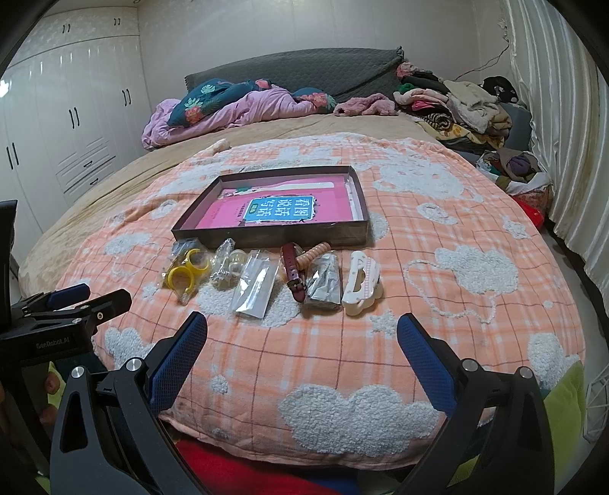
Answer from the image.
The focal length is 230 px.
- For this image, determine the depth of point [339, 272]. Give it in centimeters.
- 29.6 centimeters.
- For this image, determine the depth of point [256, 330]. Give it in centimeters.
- 24.1 centimeters.
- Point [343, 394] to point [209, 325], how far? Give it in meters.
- 0.167 meters.
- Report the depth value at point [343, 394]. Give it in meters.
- 0.184 meters.
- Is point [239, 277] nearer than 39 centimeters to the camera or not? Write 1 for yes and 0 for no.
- 1
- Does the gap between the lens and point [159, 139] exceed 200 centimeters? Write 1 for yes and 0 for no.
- 0
